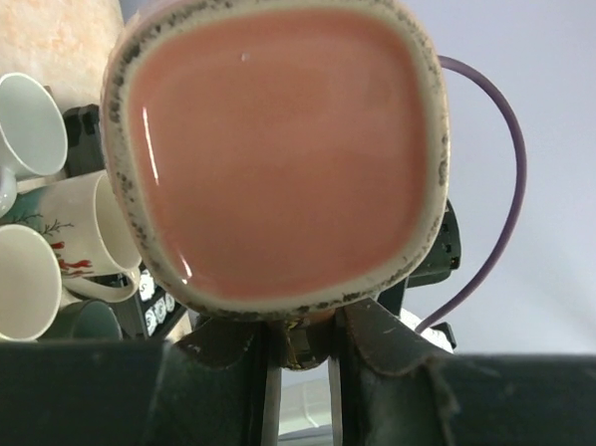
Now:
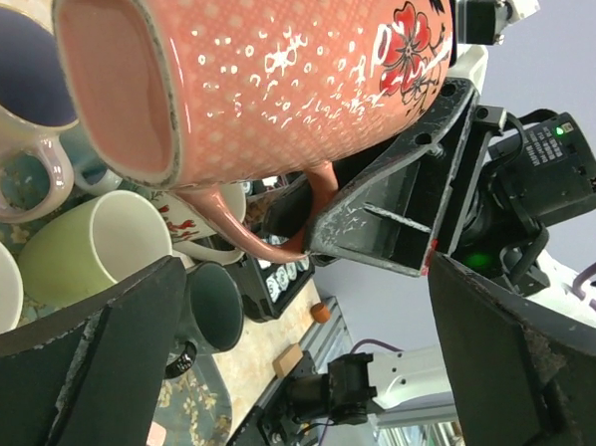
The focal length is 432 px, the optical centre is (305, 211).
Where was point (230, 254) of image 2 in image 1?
[119, 291]
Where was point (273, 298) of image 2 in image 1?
[150, 331]
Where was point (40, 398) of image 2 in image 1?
on the gripper
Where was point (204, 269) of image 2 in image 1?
[90, 307]
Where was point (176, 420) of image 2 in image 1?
out of view
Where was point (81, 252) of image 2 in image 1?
out of view
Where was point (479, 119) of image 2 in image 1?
moved
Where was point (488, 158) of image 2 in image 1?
hidden
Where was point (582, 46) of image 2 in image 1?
[452, 130]
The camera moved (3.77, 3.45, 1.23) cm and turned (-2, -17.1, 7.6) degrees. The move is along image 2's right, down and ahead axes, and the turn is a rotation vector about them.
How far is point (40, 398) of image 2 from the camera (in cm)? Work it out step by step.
Same point in image 1: it moves with the camera, so can't triangulate
Depth by eye ≈ 6.9 cm
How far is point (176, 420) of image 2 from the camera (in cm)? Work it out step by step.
Same point in image 1: out of view, so can't triangulate
Depth by eye ≈ 44.9 cm
